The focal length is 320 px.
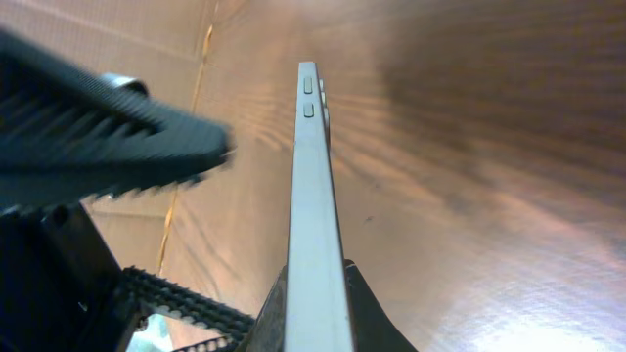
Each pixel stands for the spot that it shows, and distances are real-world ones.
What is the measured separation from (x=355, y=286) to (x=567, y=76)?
0.528ft

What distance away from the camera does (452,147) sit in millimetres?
202

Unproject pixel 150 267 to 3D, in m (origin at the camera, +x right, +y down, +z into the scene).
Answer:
(-0.398, 0.231, 0.785)

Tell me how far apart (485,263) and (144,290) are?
6.92 inches

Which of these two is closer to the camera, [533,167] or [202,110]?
[533,167]

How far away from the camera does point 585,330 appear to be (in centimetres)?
13.8

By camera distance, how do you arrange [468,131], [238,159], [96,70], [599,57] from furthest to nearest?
[96,70]
[238,159]
[468,131]
[599,57]

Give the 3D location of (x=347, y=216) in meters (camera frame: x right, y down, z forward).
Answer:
(0.032, 0.036, 0.271)

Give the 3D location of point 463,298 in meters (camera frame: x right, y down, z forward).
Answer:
(0.089, 0.072, 0.183)

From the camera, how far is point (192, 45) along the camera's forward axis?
2.338ft

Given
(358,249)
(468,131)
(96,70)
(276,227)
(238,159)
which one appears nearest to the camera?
(468,131)

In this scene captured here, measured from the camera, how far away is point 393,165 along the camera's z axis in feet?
0.78

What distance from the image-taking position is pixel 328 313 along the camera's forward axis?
0.07 meters

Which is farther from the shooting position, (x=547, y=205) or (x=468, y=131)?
(x=468, y=131)

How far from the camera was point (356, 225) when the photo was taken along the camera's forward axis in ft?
0.86

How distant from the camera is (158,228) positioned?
2.550ft

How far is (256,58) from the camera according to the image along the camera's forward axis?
0.48 metres

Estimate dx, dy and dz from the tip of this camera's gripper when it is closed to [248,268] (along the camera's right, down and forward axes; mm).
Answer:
(-78, 85, 310)

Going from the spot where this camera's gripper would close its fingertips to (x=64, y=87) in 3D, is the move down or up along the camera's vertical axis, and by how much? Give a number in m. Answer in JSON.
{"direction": "up", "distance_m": 0.057}

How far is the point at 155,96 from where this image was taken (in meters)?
0.70

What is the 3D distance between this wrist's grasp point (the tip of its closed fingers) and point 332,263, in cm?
2.6

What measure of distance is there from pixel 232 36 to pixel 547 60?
0.54 meters

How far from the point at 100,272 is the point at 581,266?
214mm

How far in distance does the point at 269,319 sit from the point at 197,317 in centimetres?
8.3

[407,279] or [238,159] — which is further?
[238,159]

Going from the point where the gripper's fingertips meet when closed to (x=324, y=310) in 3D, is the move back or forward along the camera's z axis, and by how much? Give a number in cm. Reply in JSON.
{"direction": "back", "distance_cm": 3.0}

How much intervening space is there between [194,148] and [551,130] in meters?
0.17
